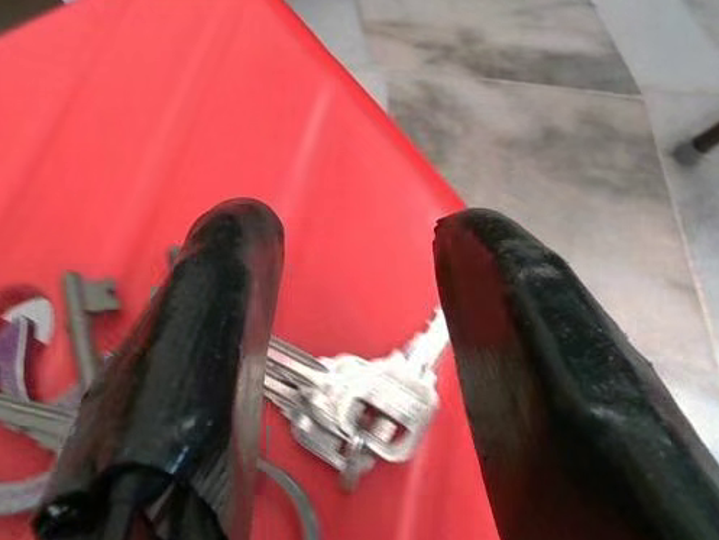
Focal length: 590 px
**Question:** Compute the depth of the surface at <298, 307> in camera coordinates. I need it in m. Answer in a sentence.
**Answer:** Relative to the camera, the surface at <298, 307> sits at a depth of 0.154 m.

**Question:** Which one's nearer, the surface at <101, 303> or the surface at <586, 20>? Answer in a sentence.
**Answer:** Comparing the surface at <101, 303> with the surface at <586, 20>, the nearer to the camera is the surface at <101, 303>.

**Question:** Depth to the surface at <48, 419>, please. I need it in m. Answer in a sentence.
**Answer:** As far as I can tell, the surface at <48, 419> is 0.138 m from the camera.

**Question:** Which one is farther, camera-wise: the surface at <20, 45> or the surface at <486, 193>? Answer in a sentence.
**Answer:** Of the surface at <20, 45> and the surface at <486, 193>, the more remote from the camera is the surface at <486, 193>.

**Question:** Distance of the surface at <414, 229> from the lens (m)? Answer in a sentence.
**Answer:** Measured from the camera, the surface at <414, 229> is 0.162 m away.

